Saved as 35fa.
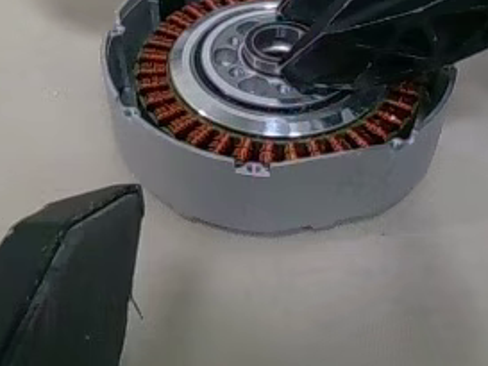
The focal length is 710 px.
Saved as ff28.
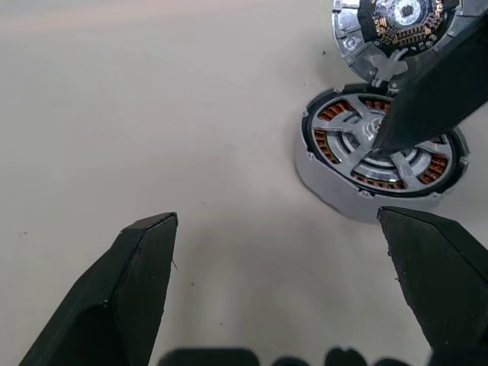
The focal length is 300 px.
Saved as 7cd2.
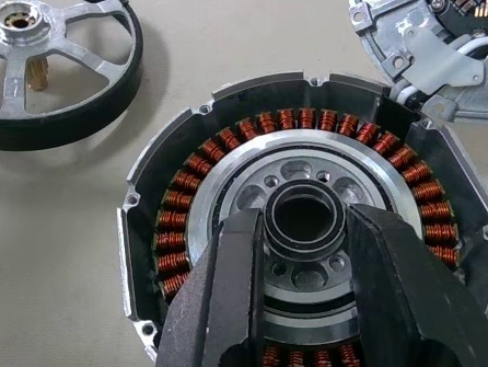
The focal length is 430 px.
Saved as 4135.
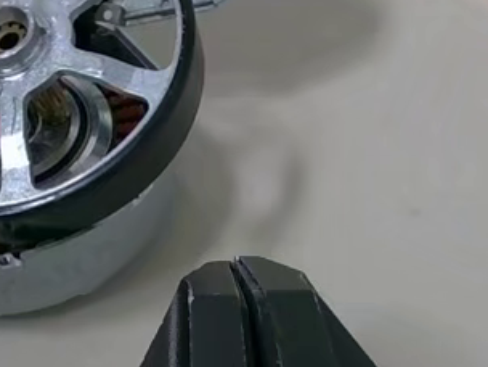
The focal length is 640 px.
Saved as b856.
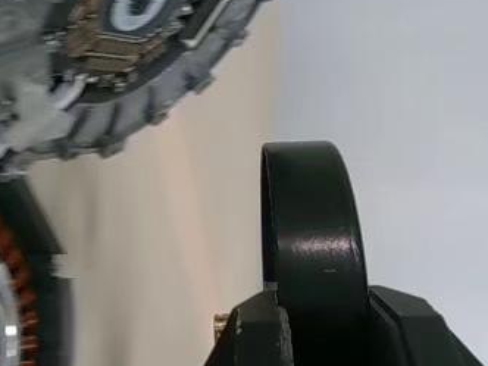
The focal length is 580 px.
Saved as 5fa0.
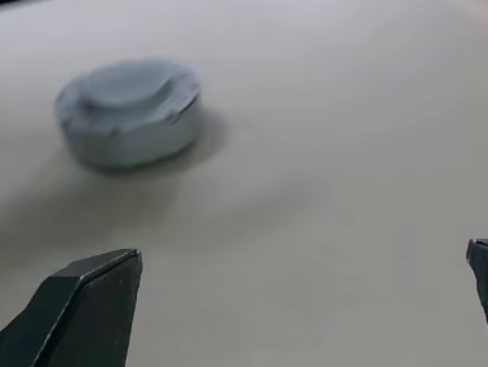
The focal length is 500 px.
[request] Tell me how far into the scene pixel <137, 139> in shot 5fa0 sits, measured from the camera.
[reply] 332 millimetres.
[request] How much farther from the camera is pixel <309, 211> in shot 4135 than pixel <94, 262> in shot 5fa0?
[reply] 98 millimetres.
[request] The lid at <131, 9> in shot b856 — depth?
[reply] 135 millimetres.
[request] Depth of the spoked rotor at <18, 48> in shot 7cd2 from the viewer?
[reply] 146 millimetres.
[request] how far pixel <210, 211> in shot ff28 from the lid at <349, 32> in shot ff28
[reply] 137 millimetres.
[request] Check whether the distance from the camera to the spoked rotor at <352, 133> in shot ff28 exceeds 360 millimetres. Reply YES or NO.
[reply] NO.
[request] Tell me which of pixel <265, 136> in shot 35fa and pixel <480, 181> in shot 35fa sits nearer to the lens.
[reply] Pixel <265, 136> in shot 35fa.
